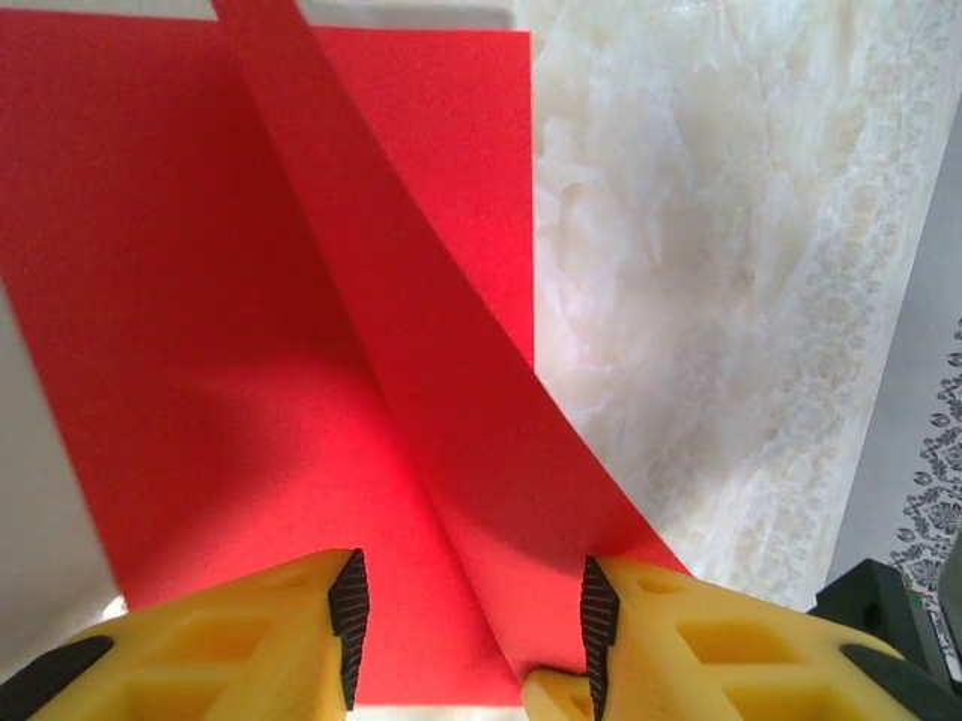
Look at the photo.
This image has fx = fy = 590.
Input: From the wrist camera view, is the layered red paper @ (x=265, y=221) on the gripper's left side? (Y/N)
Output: Y.
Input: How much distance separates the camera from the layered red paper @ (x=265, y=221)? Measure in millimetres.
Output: 95 mm.
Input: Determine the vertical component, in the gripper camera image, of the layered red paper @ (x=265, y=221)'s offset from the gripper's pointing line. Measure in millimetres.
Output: 51 mm up.
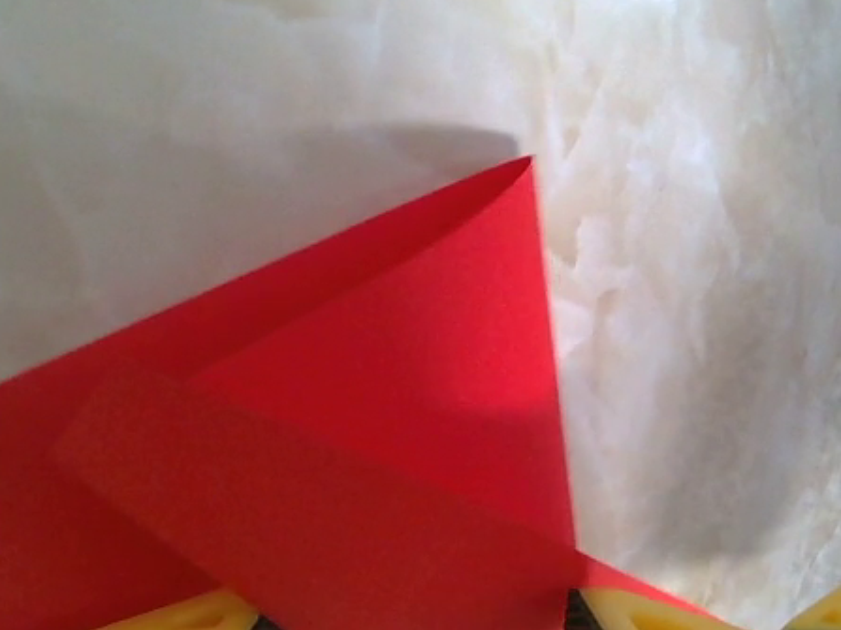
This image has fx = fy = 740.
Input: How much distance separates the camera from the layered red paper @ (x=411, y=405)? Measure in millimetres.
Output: 111 mm.
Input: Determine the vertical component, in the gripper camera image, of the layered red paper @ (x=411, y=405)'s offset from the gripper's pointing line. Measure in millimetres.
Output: 16 mm up.
